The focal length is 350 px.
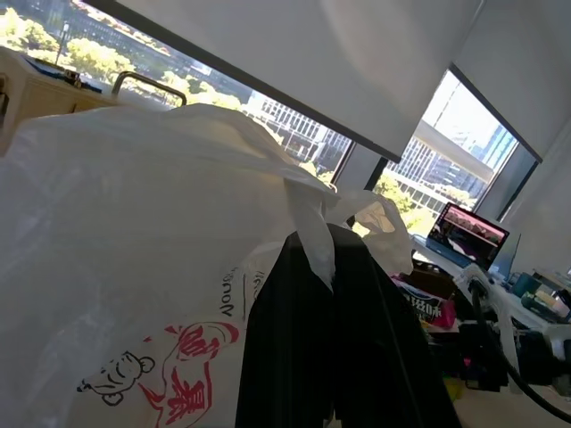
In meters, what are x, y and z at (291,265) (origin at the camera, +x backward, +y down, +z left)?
(-0.071, 0.010, -0.001)

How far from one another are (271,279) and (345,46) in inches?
36.30

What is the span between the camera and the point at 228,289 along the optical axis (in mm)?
136

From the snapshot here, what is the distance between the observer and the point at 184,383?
0.458 ft

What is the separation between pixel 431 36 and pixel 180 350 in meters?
1.066

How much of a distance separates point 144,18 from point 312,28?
1.210 ft

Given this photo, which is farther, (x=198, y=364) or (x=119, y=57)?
(x=119, y=57)

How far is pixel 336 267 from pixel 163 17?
758 millimetres

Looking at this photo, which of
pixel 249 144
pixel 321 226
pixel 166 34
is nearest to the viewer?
pixel 321 226

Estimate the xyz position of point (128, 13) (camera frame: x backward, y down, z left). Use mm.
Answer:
(-661, -383, 297)

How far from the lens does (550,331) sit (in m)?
0.308

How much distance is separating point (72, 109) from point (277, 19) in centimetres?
52.9

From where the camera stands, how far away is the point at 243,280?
0.438 feet

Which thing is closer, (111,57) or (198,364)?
(198,364)

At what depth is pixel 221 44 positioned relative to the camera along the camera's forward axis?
74.2 cm

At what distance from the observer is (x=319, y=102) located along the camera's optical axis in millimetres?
915

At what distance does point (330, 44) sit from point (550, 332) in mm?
763

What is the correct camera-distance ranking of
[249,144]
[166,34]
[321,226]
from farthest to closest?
1. [166,34]
2. [249,144]
3. [321,226]

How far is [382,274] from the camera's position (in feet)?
0.227

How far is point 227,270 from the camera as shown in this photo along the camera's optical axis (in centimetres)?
13.7

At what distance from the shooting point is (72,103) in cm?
40.0

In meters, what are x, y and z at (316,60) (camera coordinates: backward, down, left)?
(-0.855, -0.379, -0.073)
